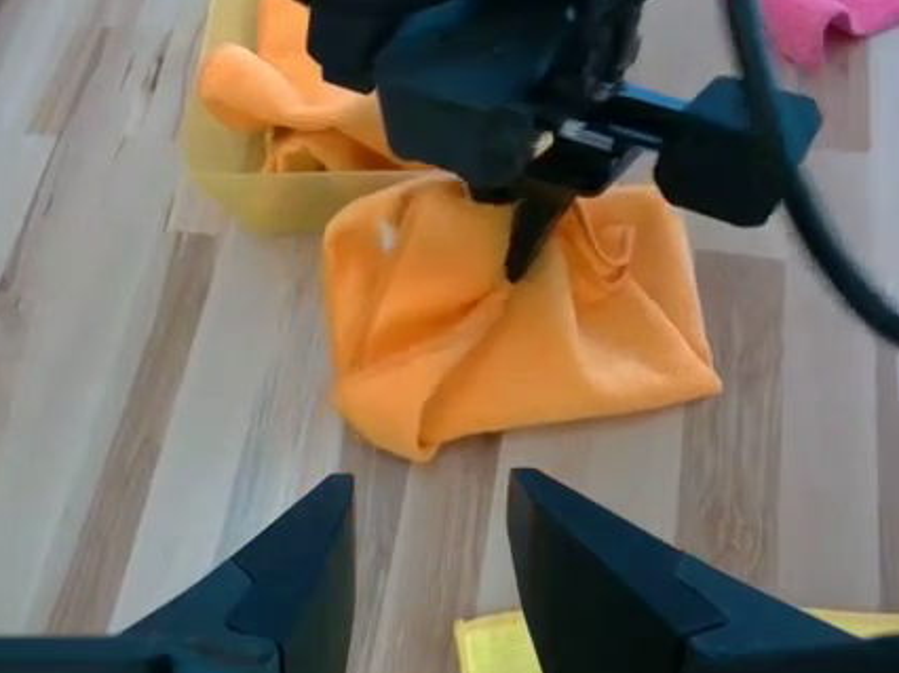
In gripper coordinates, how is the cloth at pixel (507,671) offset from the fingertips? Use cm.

5.3 cm to the right, 17.1 cm down, 14.6 cm forward

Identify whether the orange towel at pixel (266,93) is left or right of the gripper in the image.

Left

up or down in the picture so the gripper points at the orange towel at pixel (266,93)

Up

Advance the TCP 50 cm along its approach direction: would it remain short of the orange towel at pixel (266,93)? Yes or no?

No

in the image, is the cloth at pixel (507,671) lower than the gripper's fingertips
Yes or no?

Yes

